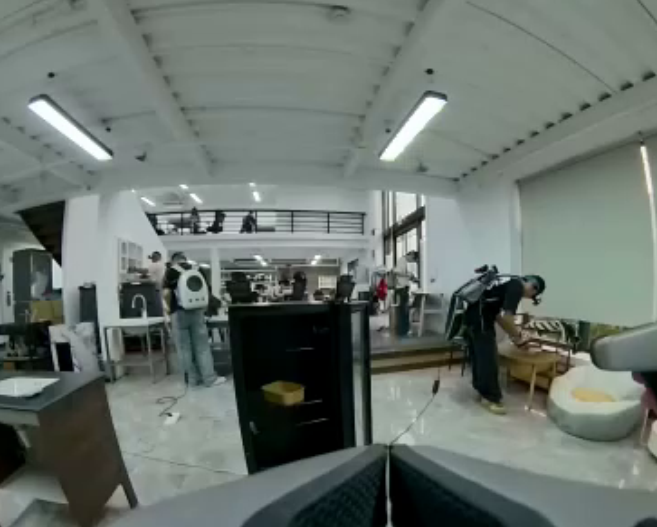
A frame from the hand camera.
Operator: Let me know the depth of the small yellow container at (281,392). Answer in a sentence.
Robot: Measured from the camera, the small yellow container at (281,392) is 97.5 cm away.
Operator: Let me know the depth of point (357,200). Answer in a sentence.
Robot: Measured from the camera, point (357,200) is 497.9 cm away.
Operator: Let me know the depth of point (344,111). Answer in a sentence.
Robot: Measured from the camera, point (344,111) is 271.6 cm away.
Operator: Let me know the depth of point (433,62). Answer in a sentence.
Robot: Measured from the camera, point (433,62) is 188.7 cm away.
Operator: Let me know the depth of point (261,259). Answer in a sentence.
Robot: Measured from the camera, point (261,259) is 475.8 cm away.
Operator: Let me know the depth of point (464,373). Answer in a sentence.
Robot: Measured from the camera, point (464,373) is 290.4 cm away.
